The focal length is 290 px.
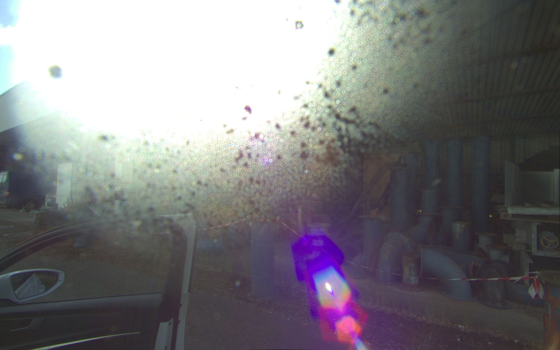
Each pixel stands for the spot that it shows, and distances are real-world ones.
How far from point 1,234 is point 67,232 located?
280cm

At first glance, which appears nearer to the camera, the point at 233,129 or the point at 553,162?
the point at 553,162

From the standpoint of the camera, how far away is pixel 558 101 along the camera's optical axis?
33.9 ft

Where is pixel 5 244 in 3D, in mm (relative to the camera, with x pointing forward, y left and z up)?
(7033, 6749, -1523)

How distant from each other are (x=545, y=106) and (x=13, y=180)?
2627 centimetres

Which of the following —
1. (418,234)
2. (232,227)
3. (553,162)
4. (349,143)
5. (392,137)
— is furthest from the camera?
(349,143)

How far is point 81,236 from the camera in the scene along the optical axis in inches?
276

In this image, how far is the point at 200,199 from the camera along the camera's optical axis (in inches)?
267

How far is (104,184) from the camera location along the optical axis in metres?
9.86

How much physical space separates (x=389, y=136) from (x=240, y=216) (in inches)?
471

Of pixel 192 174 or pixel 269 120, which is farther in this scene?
pixel 269 120

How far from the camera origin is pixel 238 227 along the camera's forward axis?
6.78m

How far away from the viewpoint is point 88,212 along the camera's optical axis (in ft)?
23.3

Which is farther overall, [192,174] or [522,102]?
[522,102]

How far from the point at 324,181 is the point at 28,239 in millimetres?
15685

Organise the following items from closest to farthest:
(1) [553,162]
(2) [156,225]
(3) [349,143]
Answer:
(2) [156,225], (1) [553,162], (3) [349,143]

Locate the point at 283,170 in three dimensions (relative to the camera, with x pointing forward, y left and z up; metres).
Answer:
(21.78, -0.27, 0.71)

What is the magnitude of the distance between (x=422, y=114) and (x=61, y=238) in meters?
13.6

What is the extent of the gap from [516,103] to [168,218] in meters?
12.7

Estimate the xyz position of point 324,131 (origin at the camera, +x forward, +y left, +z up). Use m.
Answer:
(16.09, -2.50, 2.64)

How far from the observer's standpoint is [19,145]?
91.5 feet

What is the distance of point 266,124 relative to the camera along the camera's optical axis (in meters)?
15.4

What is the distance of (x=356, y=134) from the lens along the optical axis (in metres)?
15.7
